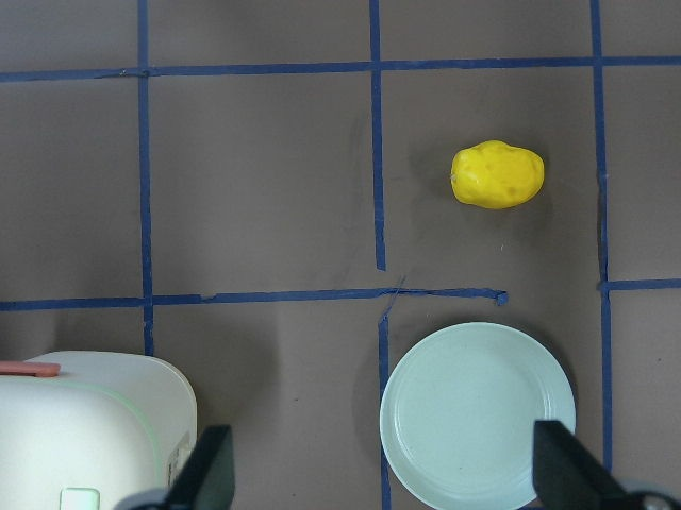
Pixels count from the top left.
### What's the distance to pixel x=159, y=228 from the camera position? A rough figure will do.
51 centimeters.

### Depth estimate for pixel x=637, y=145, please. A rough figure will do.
52 centimeters.

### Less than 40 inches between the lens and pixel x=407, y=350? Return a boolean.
True

